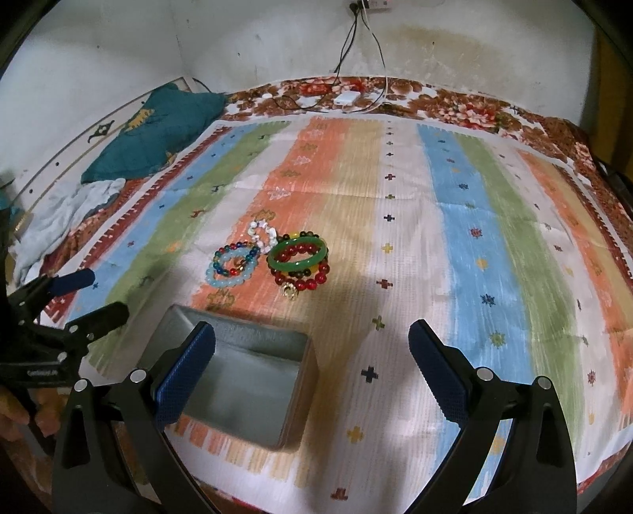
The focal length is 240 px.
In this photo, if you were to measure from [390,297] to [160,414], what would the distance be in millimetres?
247

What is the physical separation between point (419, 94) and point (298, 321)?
35.98 inches

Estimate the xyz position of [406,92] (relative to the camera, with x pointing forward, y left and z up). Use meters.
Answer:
(0.716, -0.346, 0.630)

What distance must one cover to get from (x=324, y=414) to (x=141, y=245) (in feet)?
1.37

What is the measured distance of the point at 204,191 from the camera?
1.512 ft

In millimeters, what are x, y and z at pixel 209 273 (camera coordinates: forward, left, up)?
(311, 144, -19)

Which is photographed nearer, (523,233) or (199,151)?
(523,233)

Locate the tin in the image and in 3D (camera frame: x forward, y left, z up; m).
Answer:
(245, 380), at (0.213, 0.069, -0.120)

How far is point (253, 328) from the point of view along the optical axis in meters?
0.19

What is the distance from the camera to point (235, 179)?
0.47m

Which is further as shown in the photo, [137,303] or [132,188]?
[132,188]

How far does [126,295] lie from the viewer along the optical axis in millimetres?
293

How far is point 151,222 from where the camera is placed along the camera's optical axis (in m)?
0.42

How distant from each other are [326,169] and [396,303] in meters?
0.31

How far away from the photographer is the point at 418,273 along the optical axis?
277mm

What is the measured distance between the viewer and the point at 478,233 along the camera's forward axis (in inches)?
12.16

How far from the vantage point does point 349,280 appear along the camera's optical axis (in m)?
0.29

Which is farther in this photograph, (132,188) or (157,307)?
(132,188)

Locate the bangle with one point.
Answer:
(298,256)
